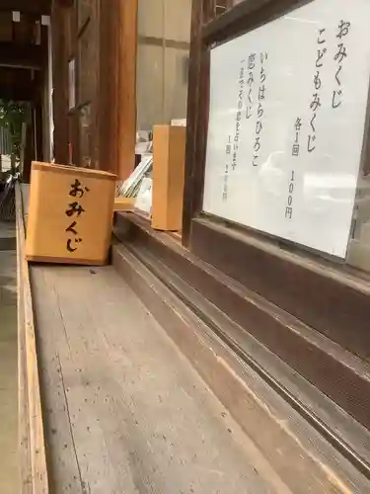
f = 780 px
Q1. Not the pixel distance, the real one: how far is the cardboard box at (168, 177) from pixel (185, 372)? Round it. Reply in plain English.
A1. distance from the cardboard box at (168, 177) to pixel (185, 372) is roughly 0.7m

Q2. What's the distance from my viewpoint to pixel (199, 56)? Round it. Reply in plain English.
A2. From the look of it, pixel (199, 56) is 2.0m from the camera.

Q3. The cardboard box at (168, 177) closer than 1.4m to the lens? Reply YES or NO.
A3. NO

Q4. Compute the depth of pixel (185, 372) in camera coordinates. Round it. Reply in plain English.
A4. In camera coordinates, pixel (185, 372) has a depth of 1.8m.

Q5. Give me the range from the camera to pixel (70, 264). Round it. Reply in plain English.
A5. The depth at pixel (70, 264) is 2.6m.

Q6. At what distance from the camera does pixel (347, 44) appear? Round it. Reply in plain English.
A6. From the lens, pixel (347, 44) is about 1.6m away.

